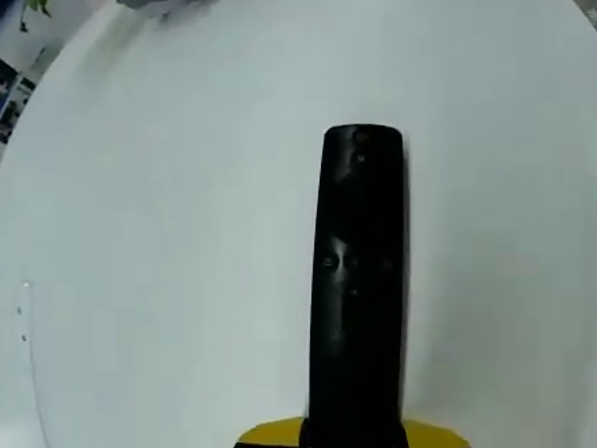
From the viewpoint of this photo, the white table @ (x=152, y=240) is 15.7 cm away.
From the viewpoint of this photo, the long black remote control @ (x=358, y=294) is 10.5 cm away.
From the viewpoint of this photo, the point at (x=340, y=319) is 10.4 cm away.
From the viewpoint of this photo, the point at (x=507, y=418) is 8.4 cm away.
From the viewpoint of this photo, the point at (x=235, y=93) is 17.3 cm away.
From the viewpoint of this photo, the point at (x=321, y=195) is 12.3 cm away.
